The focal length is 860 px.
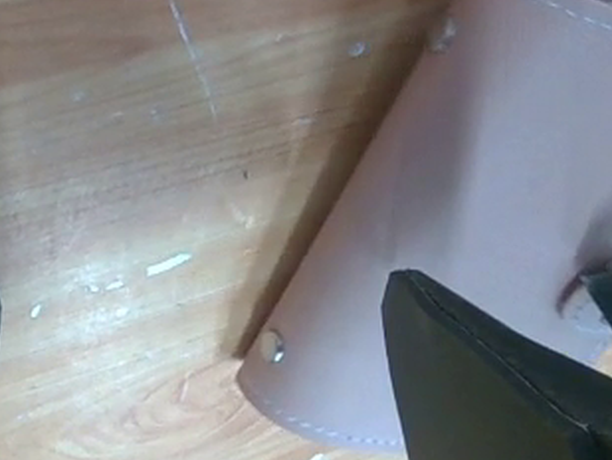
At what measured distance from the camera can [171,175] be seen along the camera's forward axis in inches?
5.98

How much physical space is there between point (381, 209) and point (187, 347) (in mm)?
52

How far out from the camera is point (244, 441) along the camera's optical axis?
218 mm

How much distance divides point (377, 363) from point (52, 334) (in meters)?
0.065

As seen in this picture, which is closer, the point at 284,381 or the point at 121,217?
the point at 121,217

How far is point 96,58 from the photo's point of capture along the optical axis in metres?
0.129

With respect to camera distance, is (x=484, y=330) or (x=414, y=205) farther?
(x=414, y=205)

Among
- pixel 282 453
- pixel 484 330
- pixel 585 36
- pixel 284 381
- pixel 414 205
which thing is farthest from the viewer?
pixel 282 453

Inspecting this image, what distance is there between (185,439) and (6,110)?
105 millimetres

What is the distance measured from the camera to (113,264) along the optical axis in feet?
0.519

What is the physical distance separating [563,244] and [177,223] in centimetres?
7.1

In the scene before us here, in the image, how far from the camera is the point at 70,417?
0.585ft

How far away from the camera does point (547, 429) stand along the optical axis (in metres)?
0.086

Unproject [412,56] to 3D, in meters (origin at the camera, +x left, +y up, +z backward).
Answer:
(-0.020, 0.033, -0.165)

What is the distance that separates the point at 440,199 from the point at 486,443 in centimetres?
6.6

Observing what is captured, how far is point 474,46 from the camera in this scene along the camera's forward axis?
14.9 centimetres

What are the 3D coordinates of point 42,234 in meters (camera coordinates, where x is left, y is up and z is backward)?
(0.046, -0.001, -0.145)

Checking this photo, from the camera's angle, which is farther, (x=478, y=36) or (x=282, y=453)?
(x=282, y=453)

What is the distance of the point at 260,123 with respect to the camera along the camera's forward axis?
6.13 inches

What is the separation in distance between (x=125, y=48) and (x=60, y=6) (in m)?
0.013

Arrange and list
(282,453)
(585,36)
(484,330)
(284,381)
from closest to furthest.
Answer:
(484,330) → (585,36) → (284,381) → (282,453)

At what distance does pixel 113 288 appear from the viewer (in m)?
0.162

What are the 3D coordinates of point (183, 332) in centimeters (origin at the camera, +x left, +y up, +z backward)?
(2.6, -2.1, -18.0)
